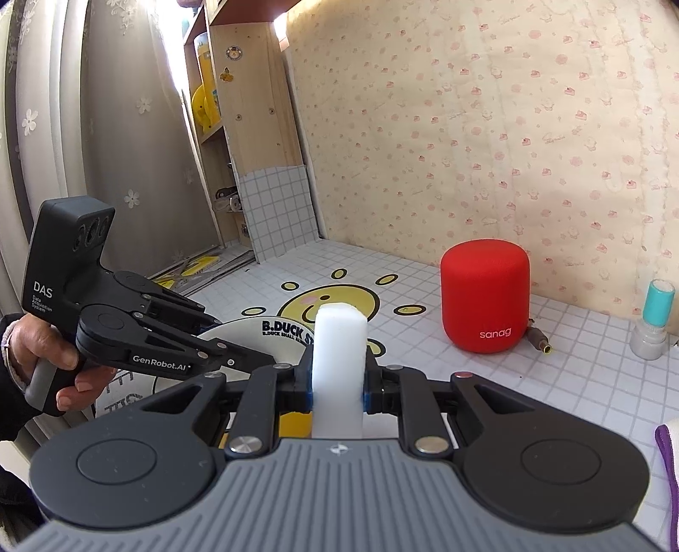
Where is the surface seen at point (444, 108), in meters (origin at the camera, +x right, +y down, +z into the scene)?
(0.115, -0.184, 0.299)

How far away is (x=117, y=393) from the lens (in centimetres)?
26.6

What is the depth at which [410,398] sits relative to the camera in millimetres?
75

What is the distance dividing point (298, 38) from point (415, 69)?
26.4 cm

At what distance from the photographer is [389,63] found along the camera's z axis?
0.322m

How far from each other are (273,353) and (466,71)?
0.322 m

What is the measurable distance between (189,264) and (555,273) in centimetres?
64.5

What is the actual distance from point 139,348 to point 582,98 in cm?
37.7

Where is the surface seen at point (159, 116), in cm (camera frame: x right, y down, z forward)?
(-37.2, -33.0, 51.6)

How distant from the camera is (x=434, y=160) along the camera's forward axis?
13.65 inches

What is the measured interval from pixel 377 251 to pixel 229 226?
0.385m

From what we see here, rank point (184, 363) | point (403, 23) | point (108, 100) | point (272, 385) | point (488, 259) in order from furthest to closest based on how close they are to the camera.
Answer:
point (108, 100), point (403, 23), point (488, 259), point (184, 363), point (272, 385)

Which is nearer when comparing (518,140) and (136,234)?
(518,140)

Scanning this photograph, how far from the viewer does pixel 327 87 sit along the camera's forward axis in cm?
42.4

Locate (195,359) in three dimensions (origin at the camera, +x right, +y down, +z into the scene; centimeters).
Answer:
(-8.9, 5.0, 17.6)

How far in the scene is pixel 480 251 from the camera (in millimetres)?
244

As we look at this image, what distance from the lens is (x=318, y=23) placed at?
1.242ft

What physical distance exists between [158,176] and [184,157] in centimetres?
7.8

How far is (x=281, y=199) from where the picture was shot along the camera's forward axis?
554 millimetres

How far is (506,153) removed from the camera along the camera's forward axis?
269mm

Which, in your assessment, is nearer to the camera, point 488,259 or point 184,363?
point 184,363

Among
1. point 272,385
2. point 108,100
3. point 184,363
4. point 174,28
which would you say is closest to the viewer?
point 272,385

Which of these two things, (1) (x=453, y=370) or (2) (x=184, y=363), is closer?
(2) (x=184, y=363)
